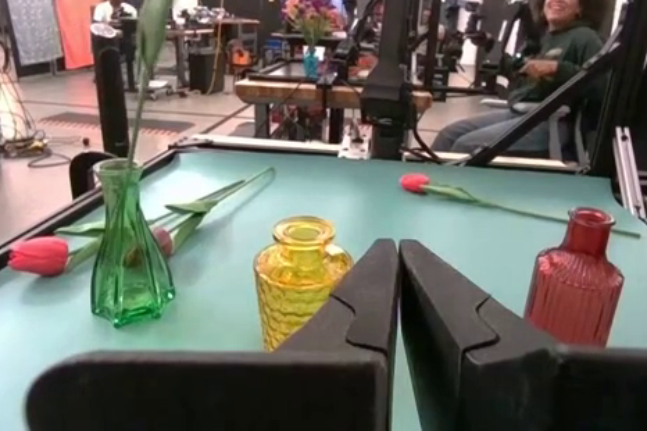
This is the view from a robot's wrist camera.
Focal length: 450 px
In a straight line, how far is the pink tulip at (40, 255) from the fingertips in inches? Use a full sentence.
The separation between the fingertips and the pink tulip at (40, 255) measures 17.0 inches.
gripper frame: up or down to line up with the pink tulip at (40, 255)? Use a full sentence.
To aim directly at the pink tulip at (40, 255), the end effector must shift, in its own frame, down.
